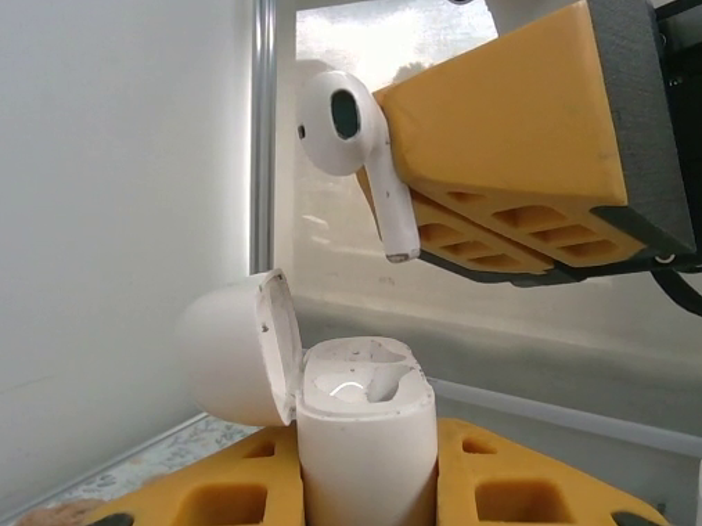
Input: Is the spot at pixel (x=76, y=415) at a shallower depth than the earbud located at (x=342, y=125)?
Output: no
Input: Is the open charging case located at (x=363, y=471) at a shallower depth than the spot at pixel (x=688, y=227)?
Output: yes
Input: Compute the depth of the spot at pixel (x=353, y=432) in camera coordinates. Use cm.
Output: around 6.9 cm
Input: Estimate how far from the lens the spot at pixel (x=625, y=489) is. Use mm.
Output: around 771 mm
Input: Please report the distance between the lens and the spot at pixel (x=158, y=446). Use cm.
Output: around 78.7 cm
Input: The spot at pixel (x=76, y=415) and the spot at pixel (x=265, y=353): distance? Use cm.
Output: around 78.0 cm
